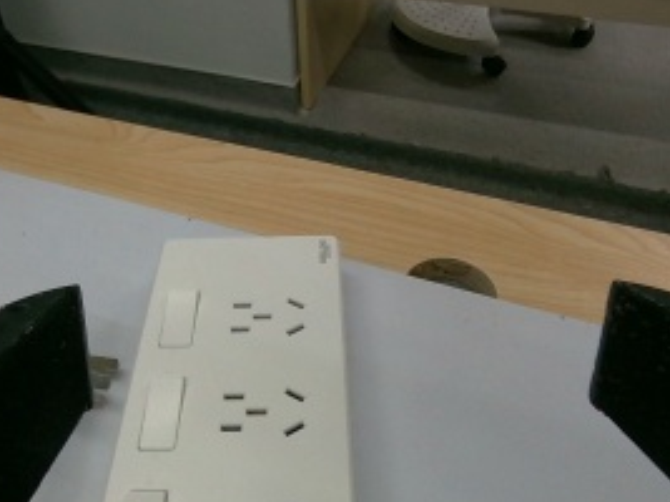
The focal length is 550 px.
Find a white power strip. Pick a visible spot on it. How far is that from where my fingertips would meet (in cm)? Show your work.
Where the fingertips would meet: at (335, 300), depth ≈ 11.2 cm
White power strip: at (229, 498), depth ≈ 18.3 cm
Ahead = object depth - fingertip depth = 18.3 - 11.2 = 7.1 cm
Right of the fingertips ≈ -3.0 cm
Down from the fingertips ≈ 7.1 cm
Distance = sqrt(ahead^2 + right^2 + down^2) = sqrt(7.1^2 + (-3.0)^2 + 7.1^2) = 10.5 cm
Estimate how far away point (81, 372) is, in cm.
8.8
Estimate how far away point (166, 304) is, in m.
0.24
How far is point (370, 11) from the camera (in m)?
1.84
